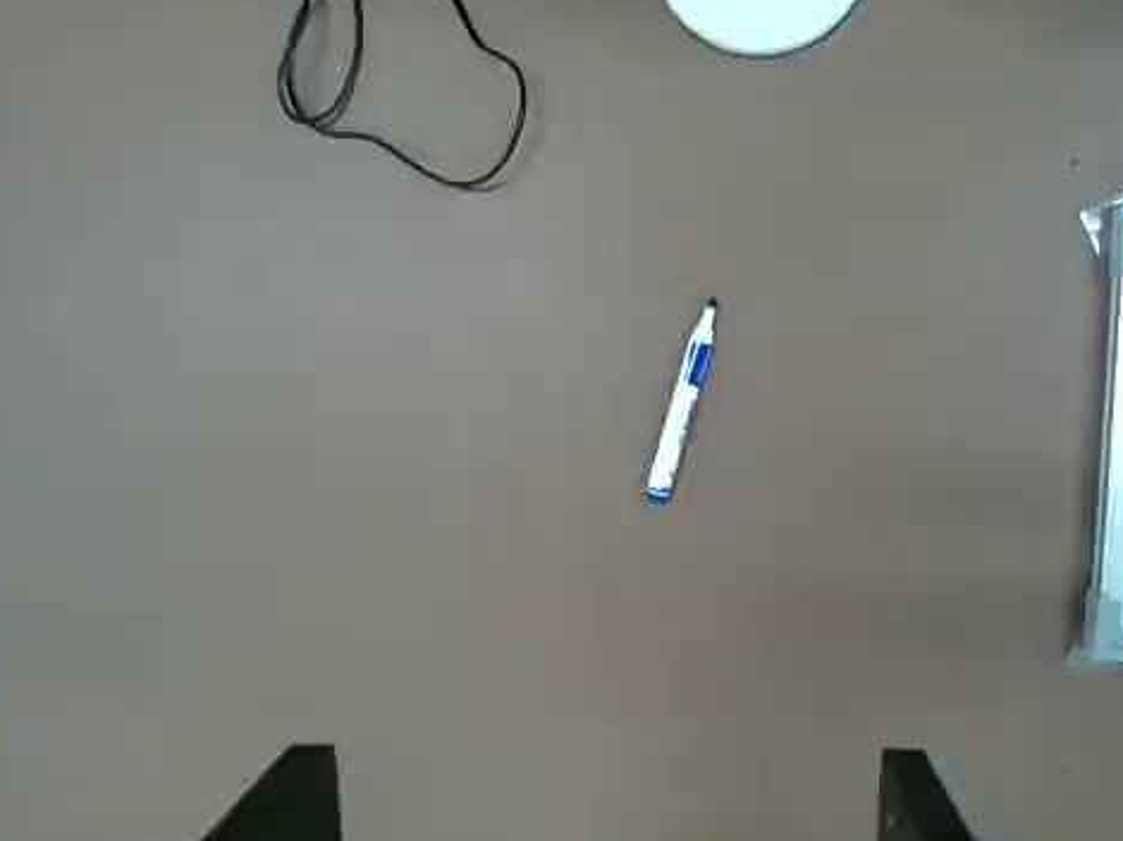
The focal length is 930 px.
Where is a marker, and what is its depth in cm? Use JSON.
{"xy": [698, 347], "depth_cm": 60.0}
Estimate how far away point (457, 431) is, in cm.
62.0
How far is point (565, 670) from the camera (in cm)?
63.2
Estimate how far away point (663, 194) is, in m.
0.60
